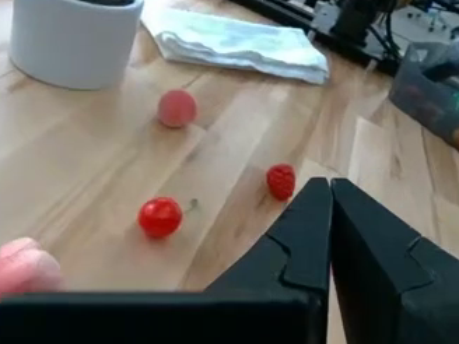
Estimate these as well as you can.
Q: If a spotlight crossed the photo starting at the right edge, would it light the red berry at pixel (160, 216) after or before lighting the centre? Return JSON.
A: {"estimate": "after"}
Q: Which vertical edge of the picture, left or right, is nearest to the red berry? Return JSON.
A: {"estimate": "left"}
